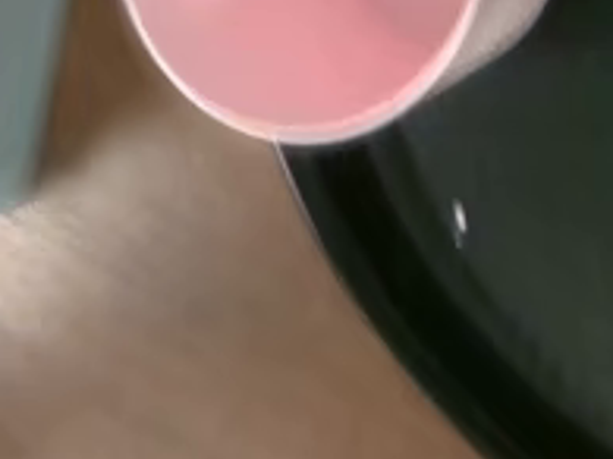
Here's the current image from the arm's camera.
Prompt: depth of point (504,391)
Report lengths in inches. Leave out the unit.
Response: 10.5

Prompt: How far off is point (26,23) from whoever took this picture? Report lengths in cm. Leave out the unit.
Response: 30.6

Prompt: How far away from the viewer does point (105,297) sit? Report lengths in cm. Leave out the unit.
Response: 34.0

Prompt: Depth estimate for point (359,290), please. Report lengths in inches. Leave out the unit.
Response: 10.6

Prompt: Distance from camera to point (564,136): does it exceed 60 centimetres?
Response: No

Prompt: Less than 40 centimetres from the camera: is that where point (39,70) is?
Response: Yes

